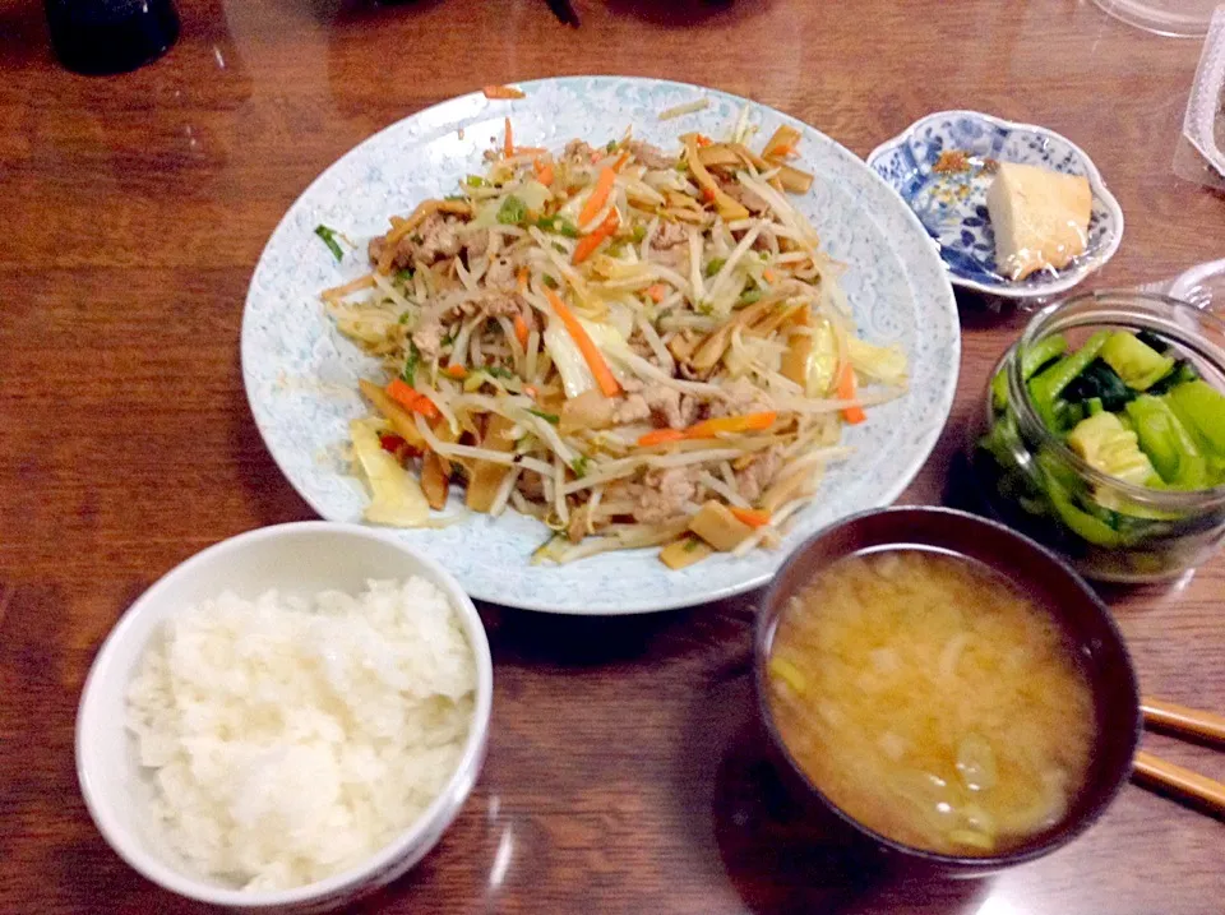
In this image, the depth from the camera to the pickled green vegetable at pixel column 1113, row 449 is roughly 38.4 cm.
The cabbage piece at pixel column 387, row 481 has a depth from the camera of 40.3 cm.
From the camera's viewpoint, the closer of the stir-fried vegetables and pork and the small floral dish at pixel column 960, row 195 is the stir-fried vegetables and pork.
